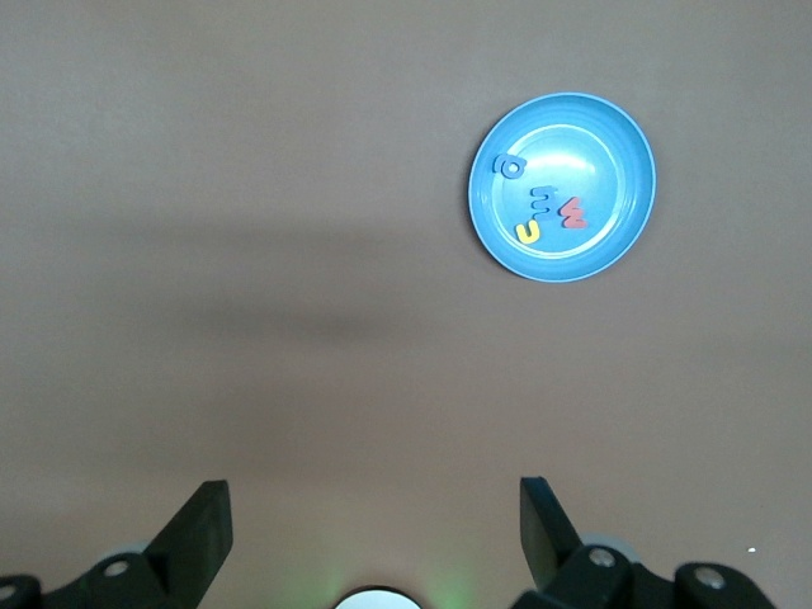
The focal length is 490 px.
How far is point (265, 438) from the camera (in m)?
0.63
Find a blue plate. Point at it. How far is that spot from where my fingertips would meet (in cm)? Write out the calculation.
Where the fingertips would meet: pixel (376, 485), depth ≈ 16.4 cm
Blue plate: pixel (562, 184), depth ≈ 53.2 cm
Ahead = object depth − fingertip depth = 53.2 − 16.4 = 36.8 cm
Right of the fingertips ≈ 17.8 cm
Down from the fingertips ≈ -19.2 cm
Distance = √(ahead² + right² + down²) = √(36.8² + 17.8² + (-19.2)²) = 45.2 cm
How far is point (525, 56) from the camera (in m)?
0.51
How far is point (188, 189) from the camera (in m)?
0.56
